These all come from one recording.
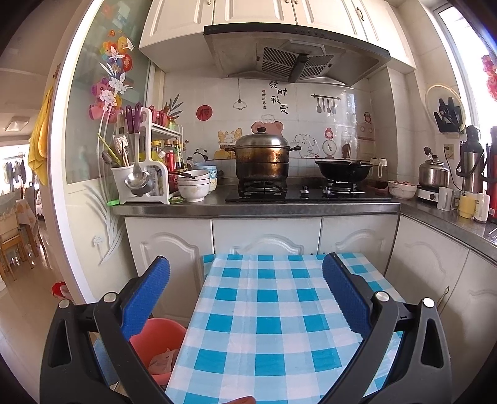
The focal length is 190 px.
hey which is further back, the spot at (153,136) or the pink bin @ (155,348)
the spot at (153,136)

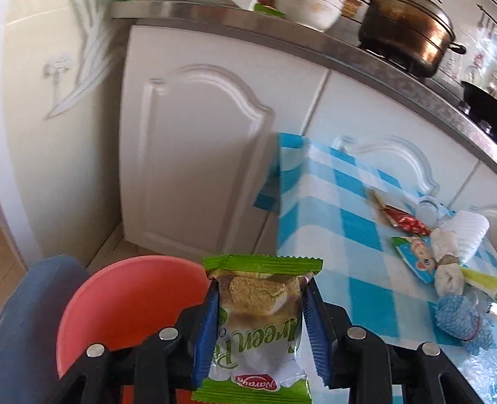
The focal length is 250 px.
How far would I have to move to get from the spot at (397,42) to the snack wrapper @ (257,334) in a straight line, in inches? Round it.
approximately 26 in

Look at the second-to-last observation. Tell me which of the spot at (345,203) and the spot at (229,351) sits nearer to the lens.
the spot at (229,351)

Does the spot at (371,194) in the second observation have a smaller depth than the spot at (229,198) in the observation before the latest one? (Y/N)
Y

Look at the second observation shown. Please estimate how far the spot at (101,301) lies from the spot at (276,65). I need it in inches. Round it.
approximately 18 in

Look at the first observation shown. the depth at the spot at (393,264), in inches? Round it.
approximately 26 in

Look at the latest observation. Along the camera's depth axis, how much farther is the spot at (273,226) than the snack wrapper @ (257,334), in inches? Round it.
approximately 21 in

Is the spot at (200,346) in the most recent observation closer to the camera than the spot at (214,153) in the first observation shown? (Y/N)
Y

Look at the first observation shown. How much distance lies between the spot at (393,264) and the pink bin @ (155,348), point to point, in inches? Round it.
approximately 41 in

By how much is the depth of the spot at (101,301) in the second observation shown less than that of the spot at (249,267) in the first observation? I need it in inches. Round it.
15 in

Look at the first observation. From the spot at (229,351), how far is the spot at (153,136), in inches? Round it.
approximately 32 in

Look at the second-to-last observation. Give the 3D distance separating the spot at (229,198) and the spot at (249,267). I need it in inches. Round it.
approximately 11 in

